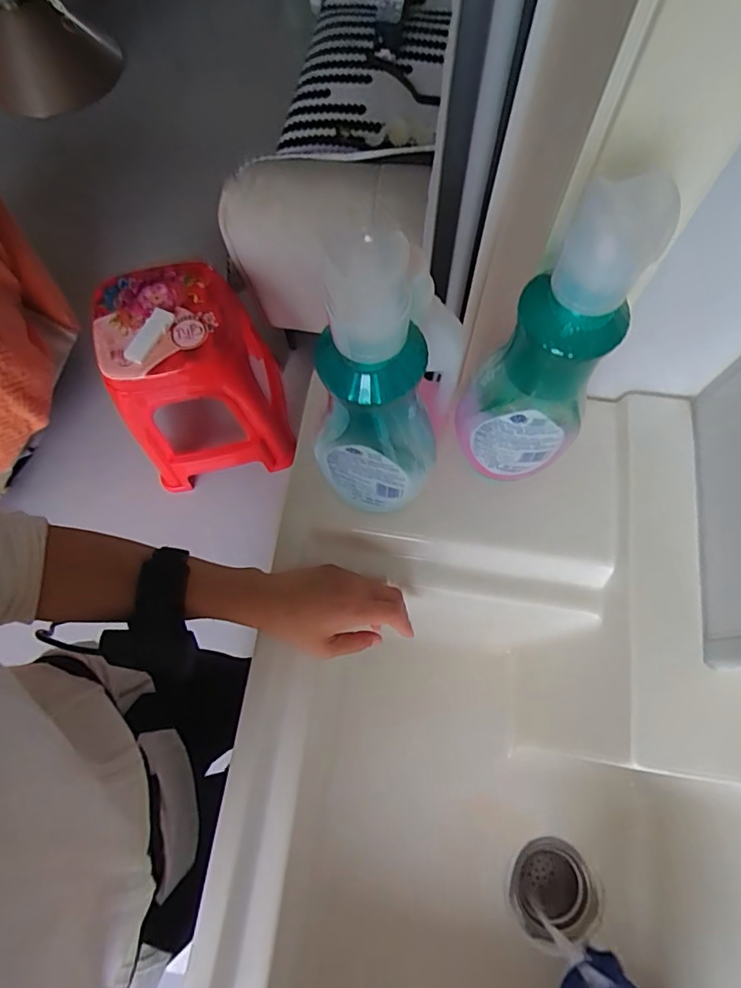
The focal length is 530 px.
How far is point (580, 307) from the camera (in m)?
0.332
